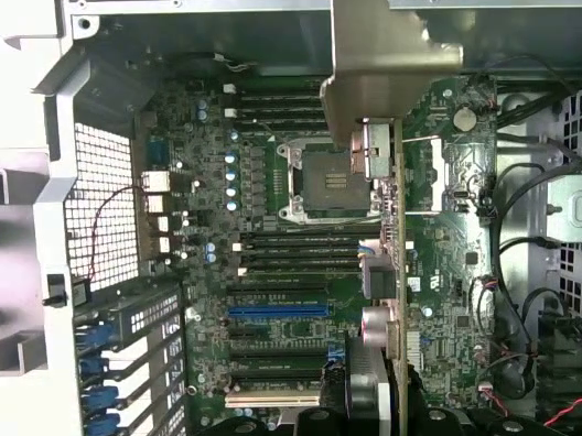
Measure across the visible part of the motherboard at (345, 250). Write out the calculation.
Real size ≈ 29.4 cm
Opposite edges: (155, 256), (488, 246)
Size in pixels = √((488 − 155)² + (256 − 246)²) = 333 px
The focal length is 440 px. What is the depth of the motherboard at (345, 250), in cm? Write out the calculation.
Depth = focal length × real size ÷ size in pixels = 440 × 29.4 ÷ 333 = 38.8 cm
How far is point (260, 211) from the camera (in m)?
0.384
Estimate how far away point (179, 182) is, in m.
0.385
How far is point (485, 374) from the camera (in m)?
0.402
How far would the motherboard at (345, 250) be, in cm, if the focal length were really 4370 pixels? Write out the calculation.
Depth = focal length × real size ÷ size in pixels = 4370 × 29.4 ÷ 333 = 385.8 cm
